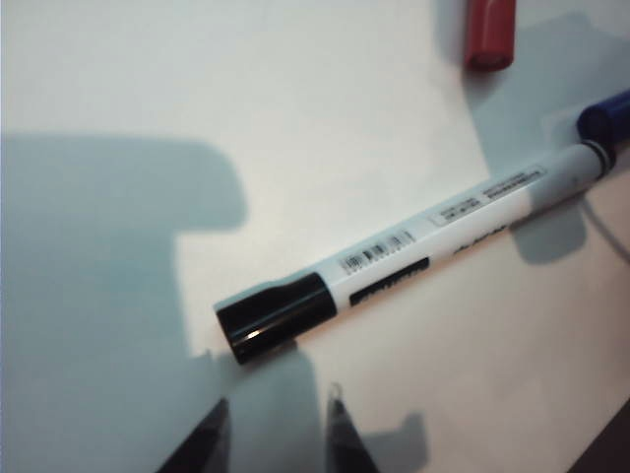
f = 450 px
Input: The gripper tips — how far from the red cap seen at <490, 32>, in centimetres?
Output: 13 cm.
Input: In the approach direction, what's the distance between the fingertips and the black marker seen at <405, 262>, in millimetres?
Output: 48 mm.
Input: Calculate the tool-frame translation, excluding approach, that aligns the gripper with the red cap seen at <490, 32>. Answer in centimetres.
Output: 6 cm right / 7 cm up.
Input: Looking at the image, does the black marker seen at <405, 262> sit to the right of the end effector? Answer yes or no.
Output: Yes.
